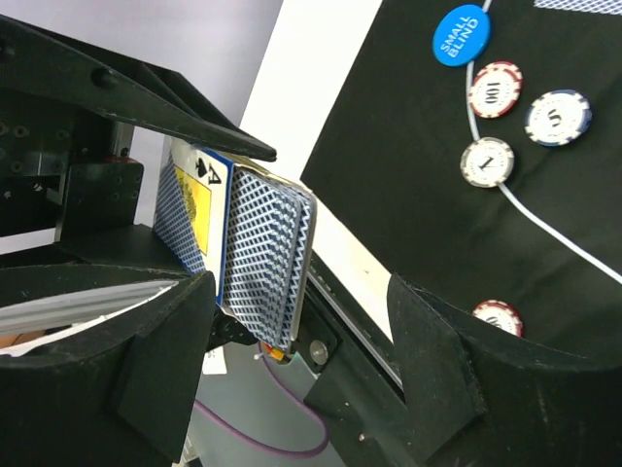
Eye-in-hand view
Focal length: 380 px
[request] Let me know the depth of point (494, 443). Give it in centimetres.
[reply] 6.9 centimetres.
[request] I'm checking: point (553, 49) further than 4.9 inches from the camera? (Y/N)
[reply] Y.
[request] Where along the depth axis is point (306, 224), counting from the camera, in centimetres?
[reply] 13.2 centimetres.
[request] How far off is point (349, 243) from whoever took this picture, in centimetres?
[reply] 44.6 centimetres.
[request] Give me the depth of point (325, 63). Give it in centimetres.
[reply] 45.9 centimetres.
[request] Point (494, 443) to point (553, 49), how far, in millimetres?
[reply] 317 millimetres.
